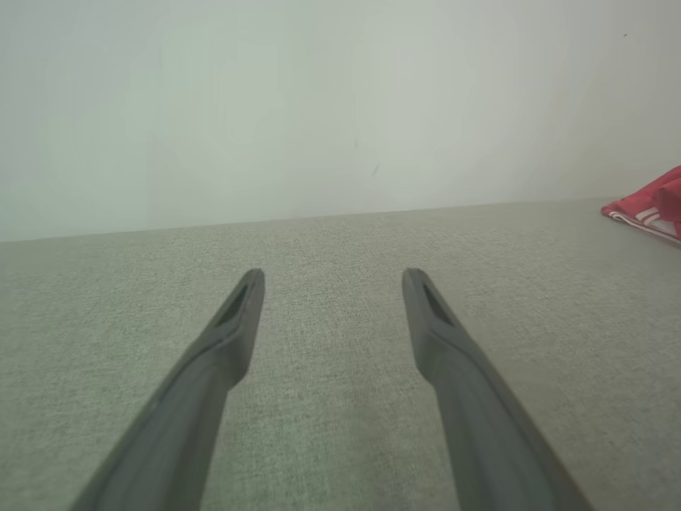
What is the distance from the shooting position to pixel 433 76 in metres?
0.480

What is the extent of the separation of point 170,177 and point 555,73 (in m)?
0.576

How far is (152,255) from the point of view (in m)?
0.255

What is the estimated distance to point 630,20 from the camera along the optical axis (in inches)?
20.21

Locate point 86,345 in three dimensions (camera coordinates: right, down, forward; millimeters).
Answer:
(-130, 46, 167)

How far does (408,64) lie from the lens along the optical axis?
463 mm

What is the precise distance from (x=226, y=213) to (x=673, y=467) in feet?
1.601

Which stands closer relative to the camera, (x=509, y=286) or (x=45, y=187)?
(x=509, y=286)

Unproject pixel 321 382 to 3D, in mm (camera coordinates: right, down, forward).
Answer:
(-8, 59, 156)

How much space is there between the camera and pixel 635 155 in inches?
25.11

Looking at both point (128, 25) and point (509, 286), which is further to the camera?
point (128, 25)

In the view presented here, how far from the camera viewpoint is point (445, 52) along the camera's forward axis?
1.536 feet

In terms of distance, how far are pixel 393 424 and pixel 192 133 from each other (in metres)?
0.423

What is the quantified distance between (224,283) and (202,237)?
8.5 centimetres

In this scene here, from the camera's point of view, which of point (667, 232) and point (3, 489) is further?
point (667, 232)

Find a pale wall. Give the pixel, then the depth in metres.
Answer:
[300, 106], 0.452 metres

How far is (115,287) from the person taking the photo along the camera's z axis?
0.702 ft

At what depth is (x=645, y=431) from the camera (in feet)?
0.471
